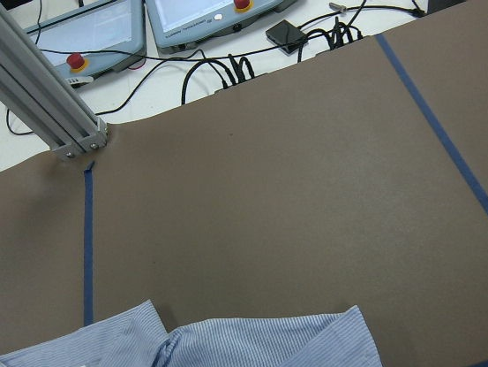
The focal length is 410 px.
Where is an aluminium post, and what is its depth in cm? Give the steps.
Location: (53, 115)
Endpoints: (11, 111), (57, 70)
Size in the image = √((57 − 11)² + (111 − 70)²) = 62 px
Physical size ≈ 6.8 cm
Depth = focal length × physical size ÷ size in the image = 410 × 6.8 ÷ 62 = 45.0 cm
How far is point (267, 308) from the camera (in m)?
0.369
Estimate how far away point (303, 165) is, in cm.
44.1
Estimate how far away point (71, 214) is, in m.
0.478
